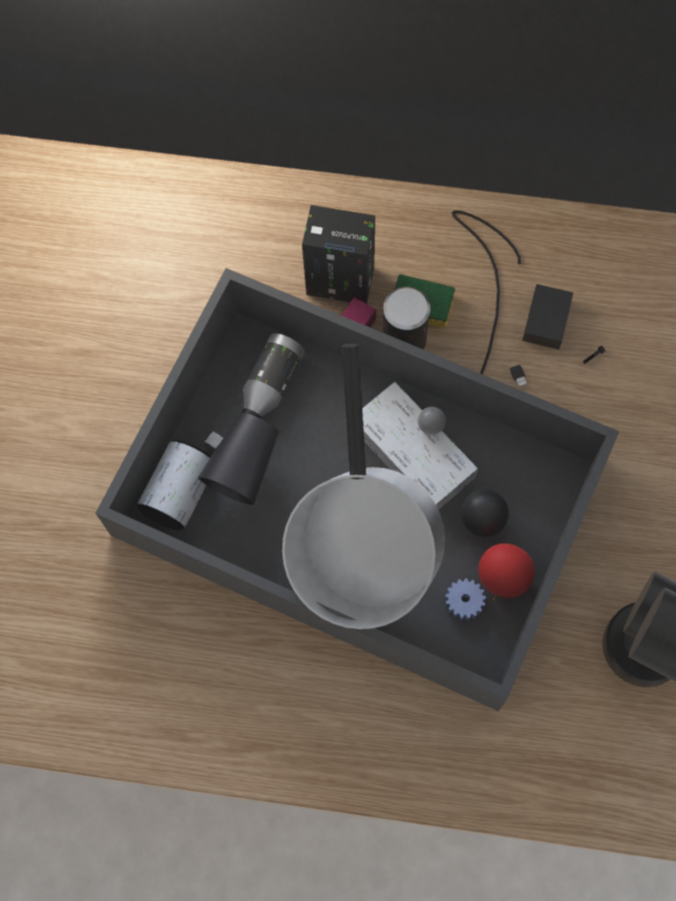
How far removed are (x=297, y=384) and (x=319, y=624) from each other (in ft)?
1.219

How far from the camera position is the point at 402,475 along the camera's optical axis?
72.16 inches

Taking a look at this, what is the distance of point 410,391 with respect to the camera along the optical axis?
2.014 m

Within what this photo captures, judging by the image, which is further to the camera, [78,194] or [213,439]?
[78,194]

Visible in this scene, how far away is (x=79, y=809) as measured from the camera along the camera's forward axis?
2744 mm

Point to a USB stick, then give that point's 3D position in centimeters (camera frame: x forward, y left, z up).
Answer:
[518,375], at (201.3, -26.7, 11.1)

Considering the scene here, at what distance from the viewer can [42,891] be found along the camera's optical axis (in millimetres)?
2696

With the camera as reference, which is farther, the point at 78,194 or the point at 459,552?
the point at 78,194

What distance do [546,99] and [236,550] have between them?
84.3 cm

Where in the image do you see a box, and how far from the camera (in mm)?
[415,446], 1939 mm

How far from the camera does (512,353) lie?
2033 mm

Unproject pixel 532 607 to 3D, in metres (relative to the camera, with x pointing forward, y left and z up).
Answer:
(1.882, -0.267, -0.217)

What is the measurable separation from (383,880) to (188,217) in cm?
137.8

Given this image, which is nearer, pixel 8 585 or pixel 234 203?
pixel 8 585

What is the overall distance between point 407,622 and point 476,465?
0.825 feet

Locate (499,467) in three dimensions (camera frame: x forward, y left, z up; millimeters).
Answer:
(1975, -234, -25)

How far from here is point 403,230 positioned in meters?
2.100

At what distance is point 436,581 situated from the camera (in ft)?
6.312

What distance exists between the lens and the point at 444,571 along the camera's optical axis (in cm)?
192.8
